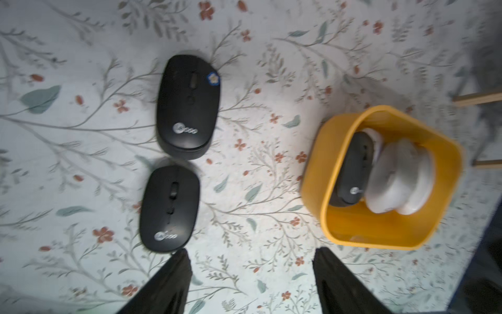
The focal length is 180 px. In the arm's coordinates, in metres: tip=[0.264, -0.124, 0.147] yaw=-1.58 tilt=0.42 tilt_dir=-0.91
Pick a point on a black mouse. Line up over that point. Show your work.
Black mouse: pixel (189, 92)
Where the gripper would land: (214, 178)
Offset right in the picture ≈ -0.024 m
Offset up in the picture ≈ 0.090 m
Picture right, in the arm's axes = (cos(yaw), sin(yaw)) = (cos(-1.58), sin(-1.58)) = (-0.009, -1.000)
Picture up, in the arm's axes = (-sin(yaw), cos(yaw)) = (1.000, -0.009)
Move = offset right × picture right + offset up × picture up = -0.024 × (-0.009, -1.000) + 0.090 × (1.000, -0.009) = (0.090, 0.023) m
New position = tip + move = (0.264, -0.124) + (0.090, 0.023) = (0.354, -0.101) m
Length of the move = √(0.090² + 0.023²) = 0.093 m
Lined up before moving (within 0.02 m)? 0.093 ≥ 0.02, so no
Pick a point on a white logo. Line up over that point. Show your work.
White logo: pixel (178, 128)
Where the gripper would land: (214, 178)
Offset right in the picture ≈ -0.036 m
Offset up in the picture ≈ 0.060 m
Picture right, in the arm's axes = (cos(yaw), sin(yaw)) = (cos(-1.58), sin(-1.58)) = (-0.009, -1.000)
Picture up, in the arm's axes = (-sin(yaw), cos(yaw)) = (1.000, -0.009)
Move = offset right × picture right + offset up × picture up = -0.036 × (-0.009, -1.000) + 0.060 × (1.000, -0.009) = (0.060, 0.035) m
New position = tip + move = (0.264, -0.124) + (0.060, 0.035) = (0.324, -0.089) m
Length of the move = √(0.060² + 0.035²) = 0.069 m
Lined up before moving (within 0.02 m)? 0.069 ≥ 0.02, so no
